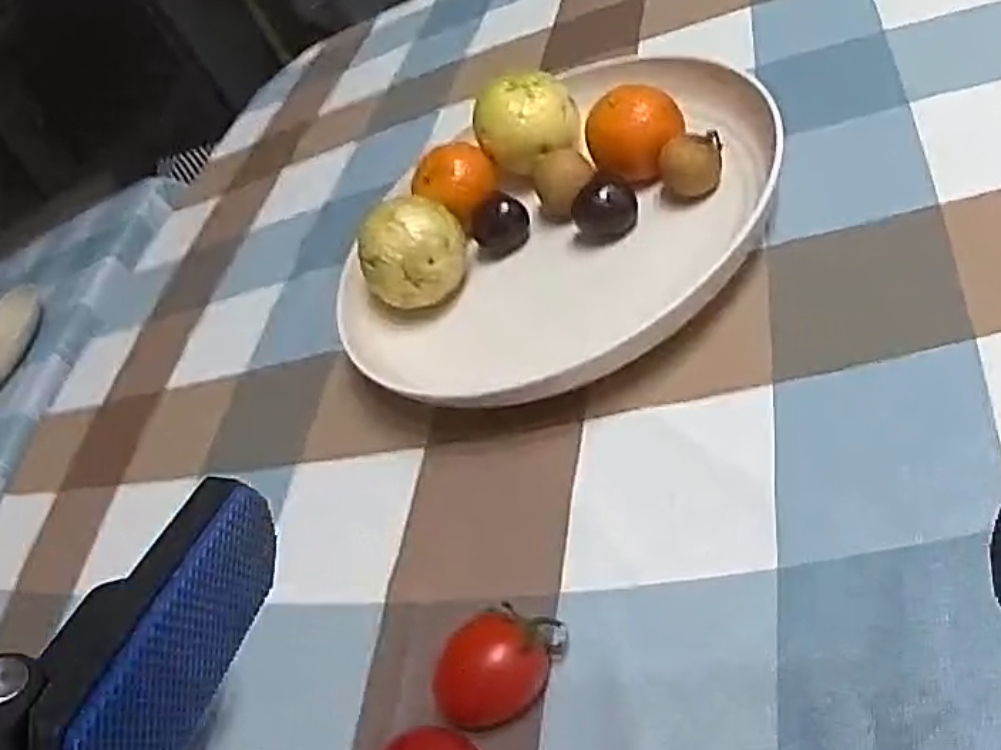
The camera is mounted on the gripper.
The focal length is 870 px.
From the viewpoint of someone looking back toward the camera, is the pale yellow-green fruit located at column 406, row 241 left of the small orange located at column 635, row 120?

no

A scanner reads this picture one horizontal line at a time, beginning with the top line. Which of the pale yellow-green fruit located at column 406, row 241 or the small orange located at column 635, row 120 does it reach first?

the small orange

